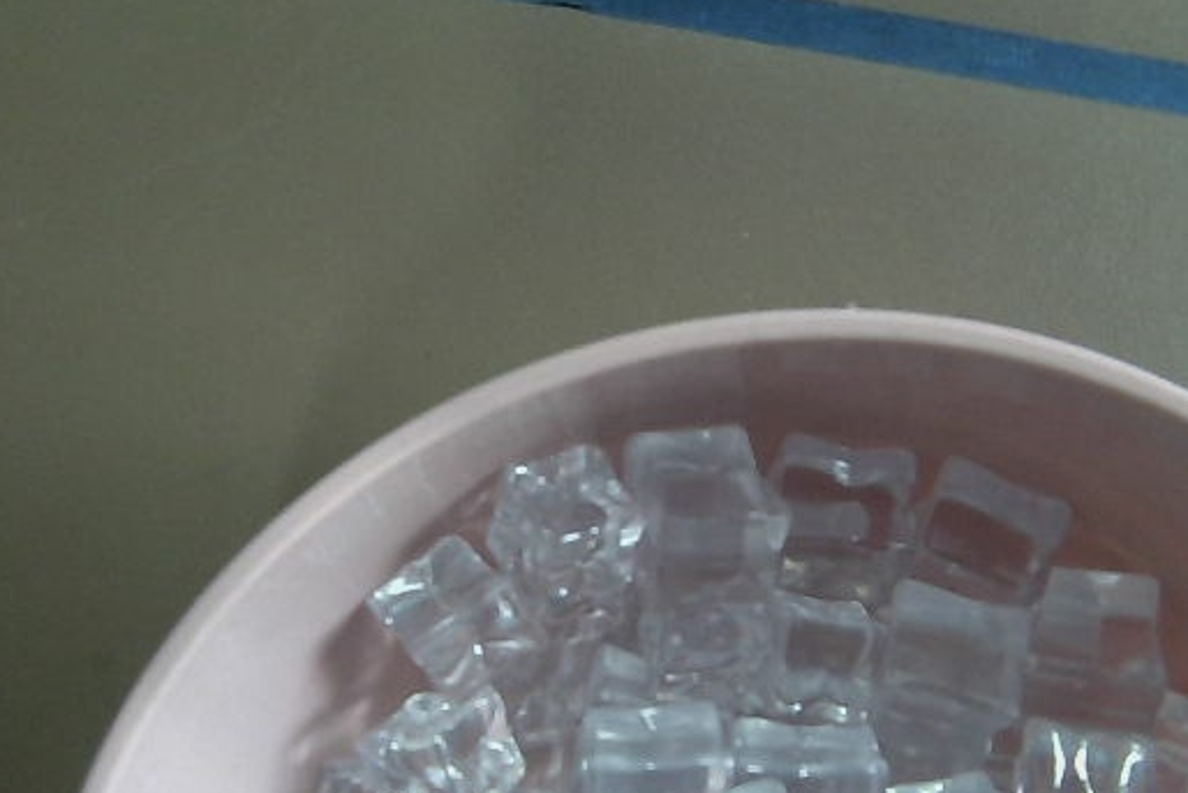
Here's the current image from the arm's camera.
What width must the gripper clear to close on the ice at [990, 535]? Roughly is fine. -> 2 centimeters.
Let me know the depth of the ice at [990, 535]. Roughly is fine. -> 18 centimeters.
